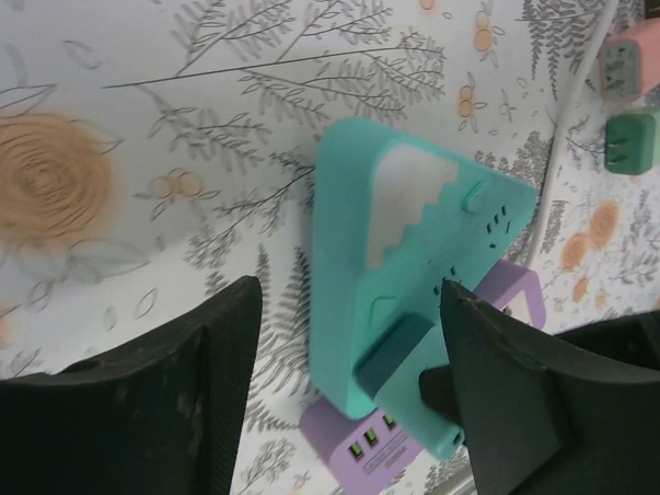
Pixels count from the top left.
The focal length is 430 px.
Q: If one arm comes in from the left edge of the photo and another from the right, which arm is farther from the green adapter near column 639, row 139, left or right? Answer in JSON.
A: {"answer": "left"}
Q: When handing tools across in bottom-to-top image order, which of the pink adapter near column 638, row 62 or the green adapter near column 639, row 139 passes over last? Answer in JSON.
A: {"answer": "the pink adapter"}
